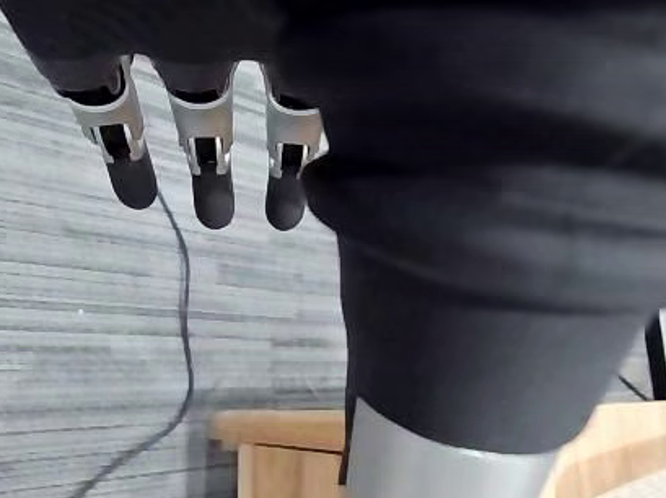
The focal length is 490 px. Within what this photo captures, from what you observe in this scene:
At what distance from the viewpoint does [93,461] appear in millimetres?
566

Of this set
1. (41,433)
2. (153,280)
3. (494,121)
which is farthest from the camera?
(153,280)

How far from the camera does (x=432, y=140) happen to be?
5.4 centimetres

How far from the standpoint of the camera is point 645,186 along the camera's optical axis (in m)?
0.055

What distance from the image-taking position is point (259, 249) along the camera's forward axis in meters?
0.776

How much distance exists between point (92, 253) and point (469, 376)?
0.657 metres

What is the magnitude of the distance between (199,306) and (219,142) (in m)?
0.566

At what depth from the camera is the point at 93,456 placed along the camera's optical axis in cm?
56.7

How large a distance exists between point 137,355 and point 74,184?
239 millimetres

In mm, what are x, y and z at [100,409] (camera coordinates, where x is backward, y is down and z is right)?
(-584, 200, -291)

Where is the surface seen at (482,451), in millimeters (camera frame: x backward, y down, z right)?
(-64, 27, 20)

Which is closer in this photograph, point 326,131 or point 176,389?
point 326,131

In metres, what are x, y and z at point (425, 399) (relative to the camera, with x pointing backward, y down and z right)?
(-0.062, 0.019, 0.012)

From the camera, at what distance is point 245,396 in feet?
2.298

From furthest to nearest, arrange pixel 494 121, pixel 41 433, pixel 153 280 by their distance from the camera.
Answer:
pixel 153 280 → pixel 41 433 → pixel 494 121

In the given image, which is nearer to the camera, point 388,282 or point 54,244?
point 388,282

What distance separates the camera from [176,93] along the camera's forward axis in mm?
130

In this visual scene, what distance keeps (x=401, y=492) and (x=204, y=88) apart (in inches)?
4.07

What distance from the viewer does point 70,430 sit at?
22.07 inches

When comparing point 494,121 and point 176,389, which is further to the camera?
point 176,389

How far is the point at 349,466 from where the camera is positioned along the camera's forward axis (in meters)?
0.074

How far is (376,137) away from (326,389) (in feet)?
2.537

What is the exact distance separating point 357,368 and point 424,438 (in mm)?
13
